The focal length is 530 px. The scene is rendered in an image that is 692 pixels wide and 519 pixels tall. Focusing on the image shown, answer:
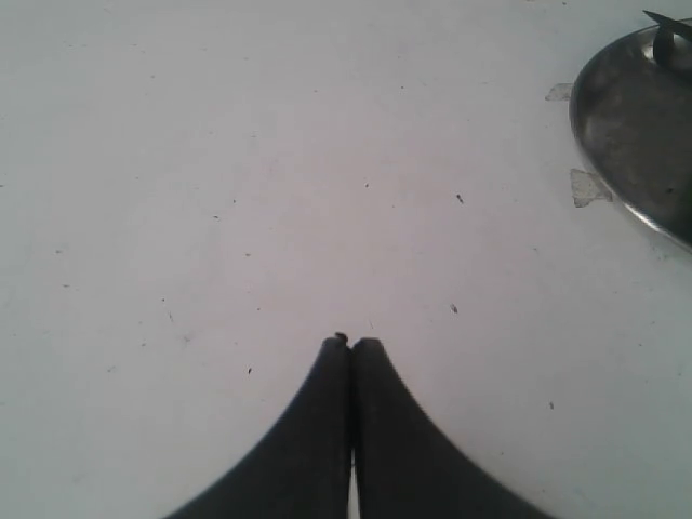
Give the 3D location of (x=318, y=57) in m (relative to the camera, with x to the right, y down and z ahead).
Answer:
(-0.021, -0.146, 0.438)

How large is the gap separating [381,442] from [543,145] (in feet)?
1.023

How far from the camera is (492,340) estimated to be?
26.2 centimetres

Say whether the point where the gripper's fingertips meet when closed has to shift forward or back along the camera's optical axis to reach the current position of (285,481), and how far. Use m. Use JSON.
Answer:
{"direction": "back", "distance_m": 0.054}

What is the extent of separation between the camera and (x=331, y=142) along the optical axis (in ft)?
1.197

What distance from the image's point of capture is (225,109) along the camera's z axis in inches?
15.67

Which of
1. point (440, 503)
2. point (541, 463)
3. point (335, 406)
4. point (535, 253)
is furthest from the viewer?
point (535, 253)

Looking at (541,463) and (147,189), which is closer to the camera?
(541,463)

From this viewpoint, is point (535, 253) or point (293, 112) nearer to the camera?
point (535, 253)

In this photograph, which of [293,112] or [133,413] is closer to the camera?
[133,413]

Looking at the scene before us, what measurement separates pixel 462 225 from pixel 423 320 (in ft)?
0.215

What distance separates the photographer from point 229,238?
0.314 m

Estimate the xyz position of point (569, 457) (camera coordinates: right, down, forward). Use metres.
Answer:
(0.096, 0.095, 0.230)

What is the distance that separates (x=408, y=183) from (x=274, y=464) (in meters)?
0.275

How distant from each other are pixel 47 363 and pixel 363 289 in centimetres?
16.4

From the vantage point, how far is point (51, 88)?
433 millimetres

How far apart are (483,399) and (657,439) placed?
73mm

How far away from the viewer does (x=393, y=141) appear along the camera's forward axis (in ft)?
1.185

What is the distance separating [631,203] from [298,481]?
304 millimetres

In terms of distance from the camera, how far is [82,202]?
0.341m

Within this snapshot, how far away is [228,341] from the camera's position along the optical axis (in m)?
0.271

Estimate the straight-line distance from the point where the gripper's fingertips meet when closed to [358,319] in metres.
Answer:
0.160

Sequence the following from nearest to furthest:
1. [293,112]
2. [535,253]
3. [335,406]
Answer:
[335,406]
[535,253]
[293,112]

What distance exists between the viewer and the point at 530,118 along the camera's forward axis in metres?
0.367

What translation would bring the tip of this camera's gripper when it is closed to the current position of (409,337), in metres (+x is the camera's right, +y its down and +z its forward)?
(0.031, 0.020, 0.151)

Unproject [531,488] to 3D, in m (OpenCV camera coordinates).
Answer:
(0.077, 0.105, 0.222)

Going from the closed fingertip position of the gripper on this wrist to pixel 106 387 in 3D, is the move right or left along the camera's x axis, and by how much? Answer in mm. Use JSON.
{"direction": "left", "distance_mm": 116}
